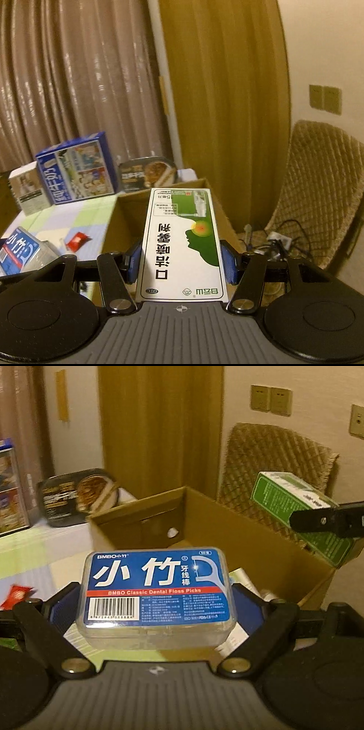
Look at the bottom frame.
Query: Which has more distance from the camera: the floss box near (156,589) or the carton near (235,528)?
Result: carton
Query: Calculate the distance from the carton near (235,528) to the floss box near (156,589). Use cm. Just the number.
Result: 35.2
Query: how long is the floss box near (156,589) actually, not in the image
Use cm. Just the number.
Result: 7.6
